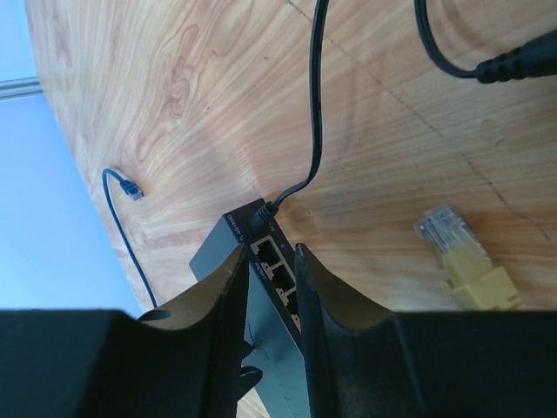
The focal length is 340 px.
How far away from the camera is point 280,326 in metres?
0.165

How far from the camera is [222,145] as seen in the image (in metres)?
0.197

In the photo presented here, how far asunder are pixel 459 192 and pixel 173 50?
17.9cm

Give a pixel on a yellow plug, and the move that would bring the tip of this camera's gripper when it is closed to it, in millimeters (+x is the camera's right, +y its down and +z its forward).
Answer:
(466, 261), offset (52, -6, -59)

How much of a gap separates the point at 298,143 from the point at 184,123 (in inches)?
4.48

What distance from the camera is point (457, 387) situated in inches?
1.19

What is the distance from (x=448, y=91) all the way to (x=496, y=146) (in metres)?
0.019

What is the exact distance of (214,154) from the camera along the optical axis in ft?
0.683

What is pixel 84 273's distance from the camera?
0.823 metres

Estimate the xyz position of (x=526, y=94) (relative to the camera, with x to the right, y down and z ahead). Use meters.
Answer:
(0.057, -0.026, 0.075)

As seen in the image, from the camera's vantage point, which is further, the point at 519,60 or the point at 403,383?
the point at 519,60

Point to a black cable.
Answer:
(315,113)

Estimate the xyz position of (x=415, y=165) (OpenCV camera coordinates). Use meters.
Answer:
(0.043, -0.013, 0.104)

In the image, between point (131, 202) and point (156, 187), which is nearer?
point (156, 187)

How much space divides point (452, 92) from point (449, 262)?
45 millimetres

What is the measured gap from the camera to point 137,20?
8.92 inches

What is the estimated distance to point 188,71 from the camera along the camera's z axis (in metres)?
0.196

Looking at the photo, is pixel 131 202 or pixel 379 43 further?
pixel 131 202

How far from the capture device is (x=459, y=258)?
0.296ft
